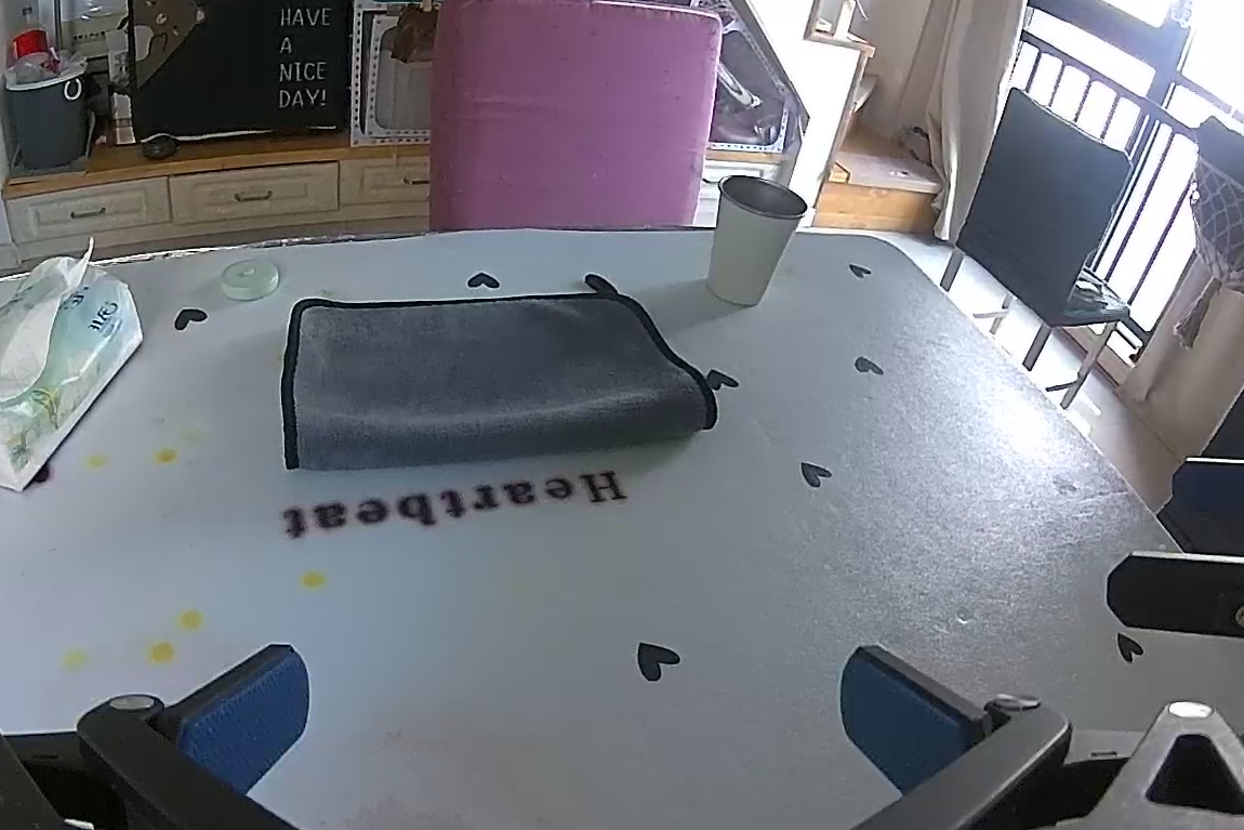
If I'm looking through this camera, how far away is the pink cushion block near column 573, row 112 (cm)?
Roughly 192.0 cm from the viewpoint.

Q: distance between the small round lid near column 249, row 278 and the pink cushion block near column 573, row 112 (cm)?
150.9 cm

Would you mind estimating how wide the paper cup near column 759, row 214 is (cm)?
It measures about 6.5 cm.

